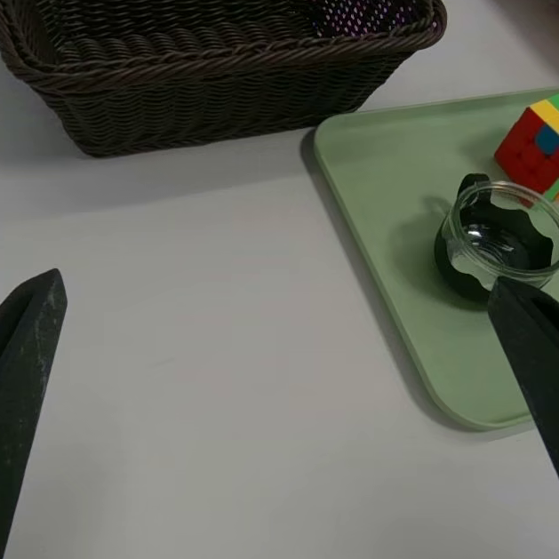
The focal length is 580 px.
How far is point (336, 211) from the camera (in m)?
0.421
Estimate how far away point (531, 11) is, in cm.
58.4
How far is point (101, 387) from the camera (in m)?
0.336
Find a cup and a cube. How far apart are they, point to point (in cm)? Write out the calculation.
Cup: at (506, 232), depth ≈ 39.0 cm
Cube: at (557, 150), depth ≈ 39.9 cm
Offset across the image ≈ 7.2 cm
Depth offset = 39.9 - 39.0 = 0.9 cm
Straight-line distance = sqrt(offset across the image^2 + depth offset^2) = sqrt(7.2^2 + 0.9^2) = 7.3 cm
